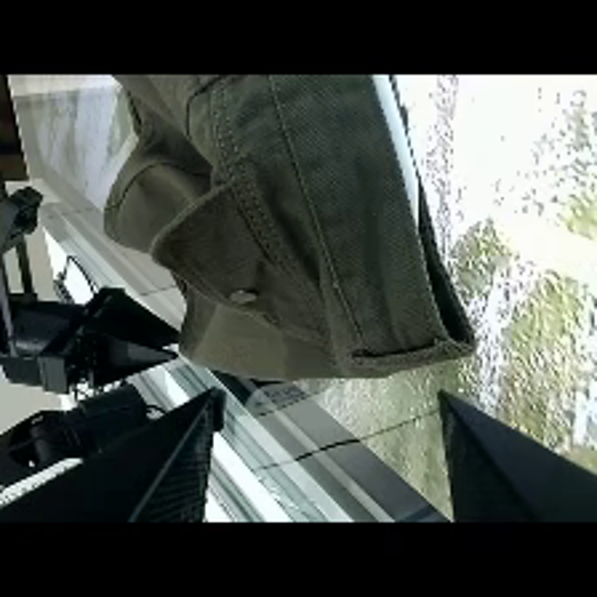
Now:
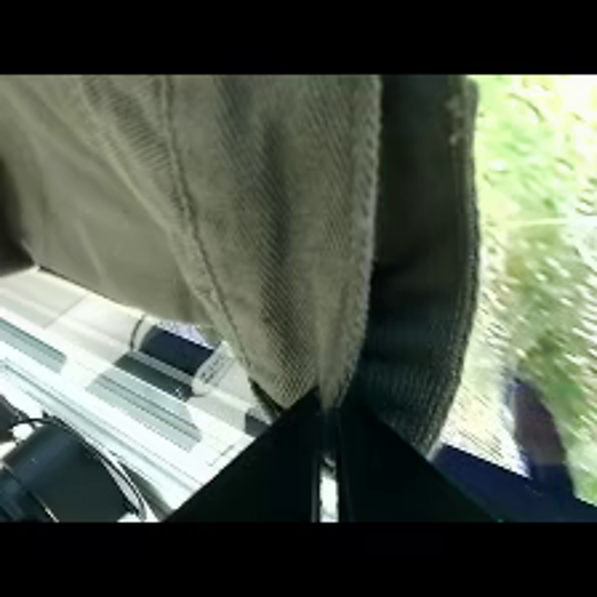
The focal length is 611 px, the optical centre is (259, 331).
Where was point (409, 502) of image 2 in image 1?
on the gripper
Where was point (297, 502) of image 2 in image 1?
on the gripper
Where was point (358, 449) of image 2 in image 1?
on the gripper
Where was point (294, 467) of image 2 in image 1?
on the gripper
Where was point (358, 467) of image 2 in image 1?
on the gripper
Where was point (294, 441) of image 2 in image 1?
on the gripper
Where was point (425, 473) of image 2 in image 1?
on the gripper
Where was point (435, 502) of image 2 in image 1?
on the gripper
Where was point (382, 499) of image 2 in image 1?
on the gripper
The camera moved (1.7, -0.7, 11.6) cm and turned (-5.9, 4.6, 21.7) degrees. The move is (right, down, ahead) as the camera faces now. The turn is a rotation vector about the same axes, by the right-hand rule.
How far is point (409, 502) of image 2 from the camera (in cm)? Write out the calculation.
Same point in image 1: it moves with the camera, so can't triangulate
Depth by eye ≈ 10.4 cm
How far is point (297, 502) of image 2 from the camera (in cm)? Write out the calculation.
Same point in image 1: it moves with the camera, so can't triangulate
Depth by eye ≈ 10.8 cm
